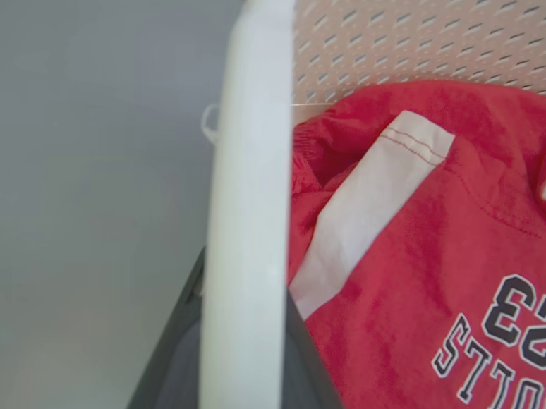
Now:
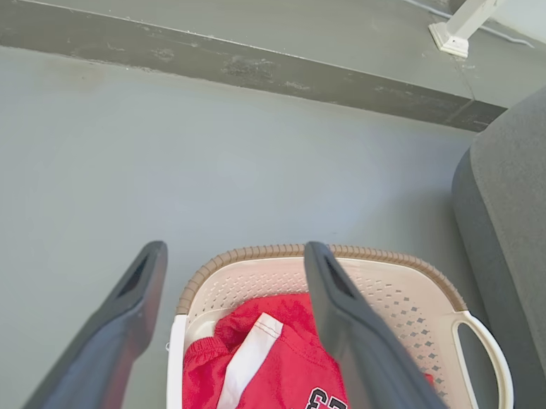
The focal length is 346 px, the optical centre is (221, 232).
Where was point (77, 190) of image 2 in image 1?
out of view
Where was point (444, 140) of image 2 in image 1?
out of view
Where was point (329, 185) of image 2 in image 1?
out of view
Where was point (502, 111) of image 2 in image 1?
out of view
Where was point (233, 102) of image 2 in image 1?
out of view
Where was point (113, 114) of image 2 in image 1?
out of view
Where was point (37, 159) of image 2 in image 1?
out of view
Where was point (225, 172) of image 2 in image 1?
out of view
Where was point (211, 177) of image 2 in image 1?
out of view
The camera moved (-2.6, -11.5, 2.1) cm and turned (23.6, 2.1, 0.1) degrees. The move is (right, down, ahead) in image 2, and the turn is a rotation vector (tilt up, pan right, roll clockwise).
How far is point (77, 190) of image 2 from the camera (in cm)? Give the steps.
Match in image 1: out of view, so can't triangulate
Estimated depth ≈ 41.2 cm
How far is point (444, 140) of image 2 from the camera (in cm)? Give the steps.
Match in image 1: out of view, so can't triangulate
Estimated depth ≈ 64.2 cm
